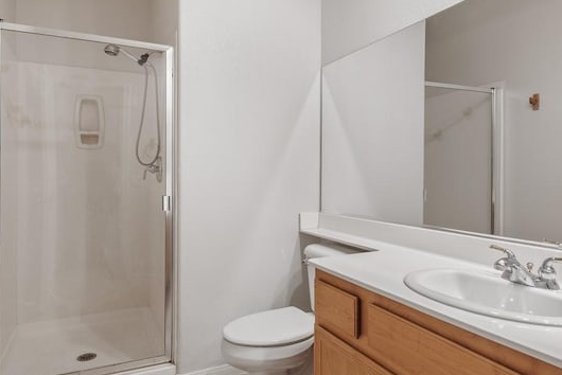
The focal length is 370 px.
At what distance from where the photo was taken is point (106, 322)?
2.25 m

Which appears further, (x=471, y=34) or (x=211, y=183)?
(x=211, y=183)

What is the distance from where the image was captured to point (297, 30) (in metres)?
2.33

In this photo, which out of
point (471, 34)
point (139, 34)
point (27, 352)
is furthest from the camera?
point (139, 34)

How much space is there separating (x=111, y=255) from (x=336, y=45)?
74.9 inches

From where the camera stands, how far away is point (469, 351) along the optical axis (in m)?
0.90

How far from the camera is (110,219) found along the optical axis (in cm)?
222

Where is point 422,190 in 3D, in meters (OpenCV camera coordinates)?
(0.67, 0.01, 1.77)

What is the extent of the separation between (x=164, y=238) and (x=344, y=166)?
3.73 ft

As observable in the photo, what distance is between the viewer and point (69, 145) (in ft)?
6.84

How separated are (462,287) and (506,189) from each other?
434mm

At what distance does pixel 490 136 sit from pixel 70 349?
7.86ft

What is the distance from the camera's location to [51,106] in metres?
2.01

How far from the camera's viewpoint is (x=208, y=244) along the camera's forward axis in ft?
6.79

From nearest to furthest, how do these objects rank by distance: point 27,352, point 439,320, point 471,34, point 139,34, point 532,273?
point 439,320 → point 532,273 → point 471,34 → point 27,352 → point 139,34

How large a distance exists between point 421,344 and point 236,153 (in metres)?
1.44

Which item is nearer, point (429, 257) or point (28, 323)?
point (429, 257)

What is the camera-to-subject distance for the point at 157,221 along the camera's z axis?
2.10 metres

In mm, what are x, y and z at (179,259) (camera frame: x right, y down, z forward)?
(-560, 395, 2003)

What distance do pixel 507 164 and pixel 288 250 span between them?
4.31ft

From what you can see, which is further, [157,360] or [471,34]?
[157,360]

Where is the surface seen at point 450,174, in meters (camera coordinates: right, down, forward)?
(0.74, -0.06, 1.65)

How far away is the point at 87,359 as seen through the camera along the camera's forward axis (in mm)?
1986
